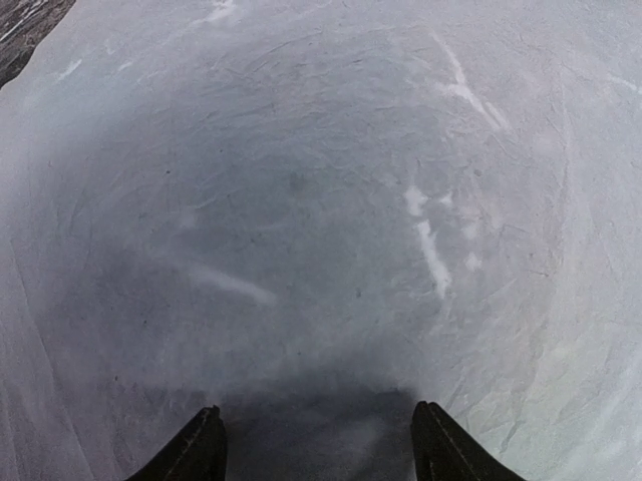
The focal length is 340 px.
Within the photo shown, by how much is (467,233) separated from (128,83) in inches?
6.10

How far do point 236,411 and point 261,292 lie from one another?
0.039m

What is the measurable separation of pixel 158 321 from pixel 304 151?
0.076 metres

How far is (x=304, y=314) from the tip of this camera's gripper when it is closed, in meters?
0.034

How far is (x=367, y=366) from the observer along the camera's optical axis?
100 millimetres

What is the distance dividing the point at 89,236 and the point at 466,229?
0.450ft

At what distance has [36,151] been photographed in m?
0.123

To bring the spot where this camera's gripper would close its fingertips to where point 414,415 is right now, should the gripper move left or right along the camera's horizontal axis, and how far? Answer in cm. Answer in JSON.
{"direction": "right", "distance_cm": 2.6}

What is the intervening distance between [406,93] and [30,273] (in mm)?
170

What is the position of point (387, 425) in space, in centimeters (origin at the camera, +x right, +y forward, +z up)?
(2.3, 9.4, -5.7)

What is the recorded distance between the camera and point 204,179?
0.116 meters

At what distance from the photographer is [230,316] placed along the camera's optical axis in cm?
10.4

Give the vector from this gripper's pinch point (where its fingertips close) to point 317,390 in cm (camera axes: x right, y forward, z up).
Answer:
(-0.1, 0.5, 0.9)

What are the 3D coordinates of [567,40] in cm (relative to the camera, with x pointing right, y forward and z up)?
(14.9, 13.8, 11.8)

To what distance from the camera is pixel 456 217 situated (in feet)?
0.364

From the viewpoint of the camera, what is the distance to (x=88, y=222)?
0.371 feet

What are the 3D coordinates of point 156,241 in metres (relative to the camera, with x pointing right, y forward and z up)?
(-0.054, 0.111, 0.000)

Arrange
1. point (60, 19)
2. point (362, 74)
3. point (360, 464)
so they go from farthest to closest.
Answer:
1. point (60, 19)
2. point (362, 74)
3. point (360, 464)

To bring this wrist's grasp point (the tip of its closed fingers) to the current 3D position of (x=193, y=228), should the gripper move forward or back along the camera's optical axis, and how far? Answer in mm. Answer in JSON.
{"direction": "forward", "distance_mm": 19}

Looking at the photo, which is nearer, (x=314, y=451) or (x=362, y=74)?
(x=314, y=451)

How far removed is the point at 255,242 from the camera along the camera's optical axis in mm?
110

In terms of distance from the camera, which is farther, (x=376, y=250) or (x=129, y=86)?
(x=129, y=86)

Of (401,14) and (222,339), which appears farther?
(401,14)

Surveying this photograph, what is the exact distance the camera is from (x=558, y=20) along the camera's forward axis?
14.3 cm

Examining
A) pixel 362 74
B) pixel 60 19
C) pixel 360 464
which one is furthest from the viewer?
pixel 60 19

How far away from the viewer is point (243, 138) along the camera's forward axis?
12.0 cm
